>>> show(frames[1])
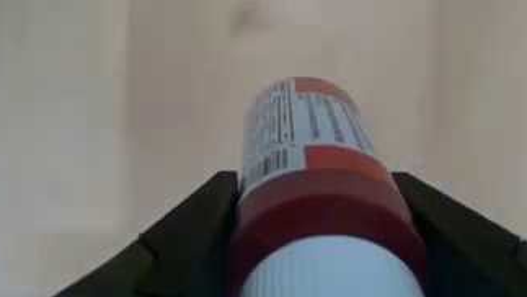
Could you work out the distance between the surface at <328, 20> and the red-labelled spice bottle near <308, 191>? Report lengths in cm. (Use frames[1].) 17.9 cm
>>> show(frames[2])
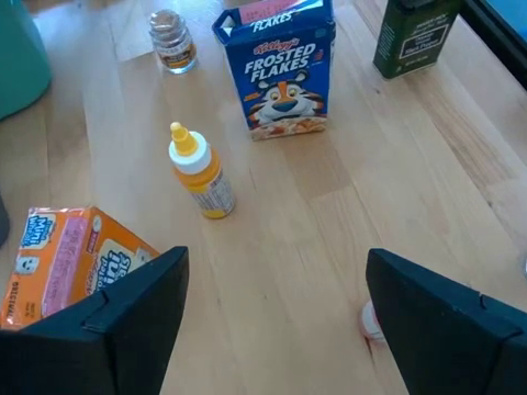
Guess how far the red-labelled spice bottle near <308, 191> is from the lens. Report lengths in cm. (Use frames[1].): 7.6 cm
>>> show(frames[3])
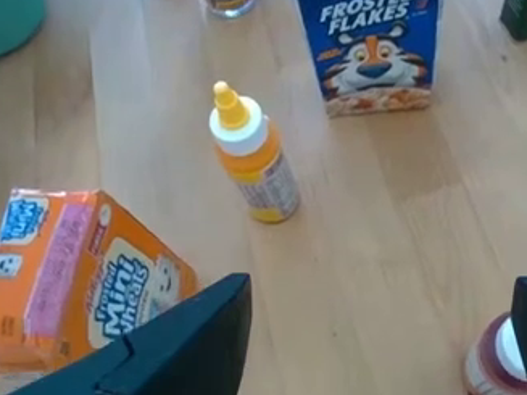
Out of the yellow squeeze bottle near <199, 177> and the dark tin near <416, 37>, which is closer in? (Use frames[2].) the yellow squeeze bottle
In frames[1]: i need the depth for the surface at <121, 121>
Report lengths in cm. 24.1 cm
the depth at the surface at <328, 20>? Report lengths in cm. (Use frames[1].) 24.1 cm
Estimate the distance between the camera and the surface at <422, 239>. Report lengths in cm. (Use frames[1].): 8.4 cm
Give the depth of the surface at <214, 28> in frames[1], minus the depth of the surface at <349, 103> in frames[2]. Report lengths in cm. -12.2 cm
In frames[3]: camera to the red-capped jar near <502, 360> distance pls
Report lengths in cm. 19.7 cm
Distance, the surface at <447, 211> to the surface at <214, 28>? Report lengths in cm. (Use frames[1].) 17.2 cm
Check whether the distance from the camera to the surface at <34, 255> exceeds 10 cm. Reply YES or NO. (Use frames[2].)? YES
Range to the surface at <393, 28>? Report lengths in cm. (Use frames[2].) 31.8 cm
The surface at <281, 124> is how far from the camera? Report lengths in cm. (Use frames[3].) 37.2 cm
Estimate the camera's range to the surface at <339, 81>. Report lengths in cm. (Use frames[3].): 33.0 cm
